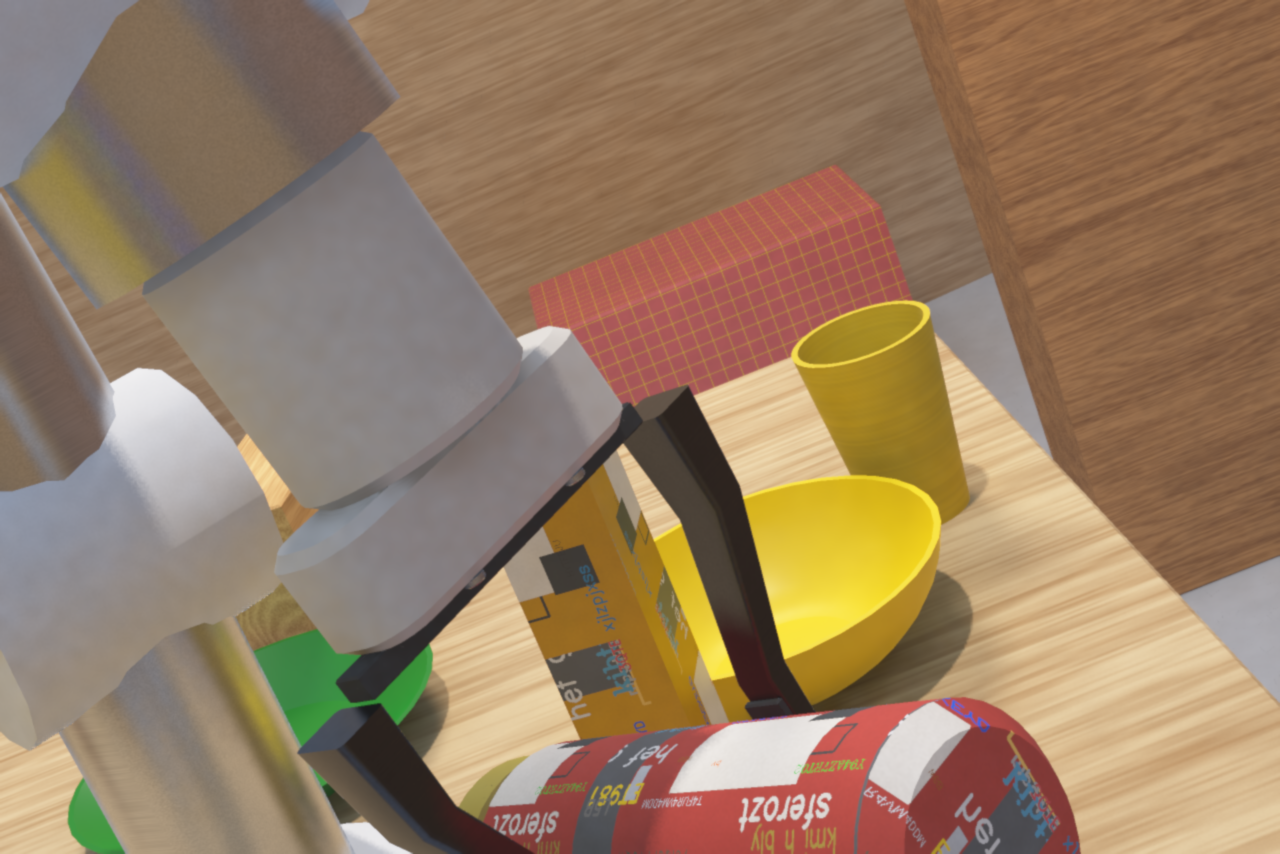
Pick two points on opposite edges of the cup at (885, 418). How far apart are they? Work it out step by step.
Actual size ≈ 5.6 cm
Endpoints: (829, 431), (949, 405)
Size in pixels = √((949 − 829)² + (431 − 405)²) = 123 px
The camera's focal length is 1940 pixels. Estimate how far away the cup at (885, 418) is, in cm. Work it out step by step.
Distance = focal length × actual size ÷ size in pixels = 1940 × 5.6 ÷ 123 = 88.3 cm
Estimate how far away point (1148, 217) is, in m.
2.37
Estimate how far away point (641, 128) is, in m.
3.65
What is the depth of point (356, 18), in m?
3.47
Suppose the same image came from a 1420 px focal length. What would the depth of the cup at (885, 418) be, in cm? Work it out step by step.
Distance = focal length × actual size ÷ size in pixels = 1420 × 5.6 ÷ 123 = 64.7 cm
